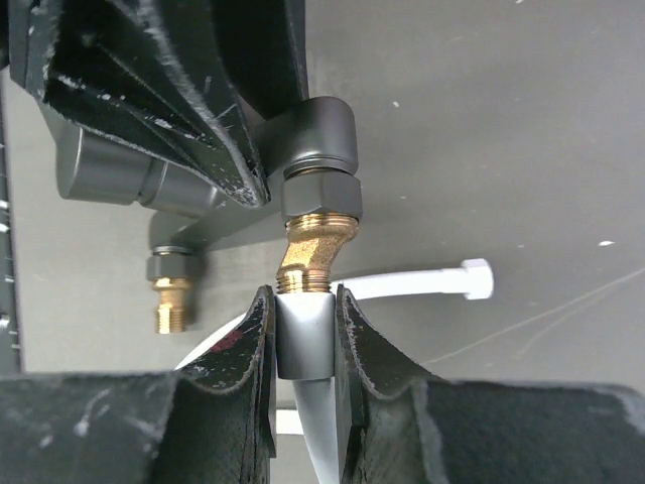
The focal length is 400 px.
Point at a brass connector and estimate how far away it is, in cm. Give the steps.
Pixel: (316, 236)
Edge pixels: (309, 291), (325, 213)
Apparent size = √((325 − 309)² + (291 − 213)²) = 80 px
Actual size ≈ 2.6 cm
Depth = focal length × actual size ÷ apparent size = 400 × 2.6 ÷ 80 = 13.0 cm
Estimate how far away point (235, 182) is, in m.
0.145
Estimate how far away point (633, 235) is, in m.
0.245
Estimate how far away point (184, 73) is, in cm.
9.3
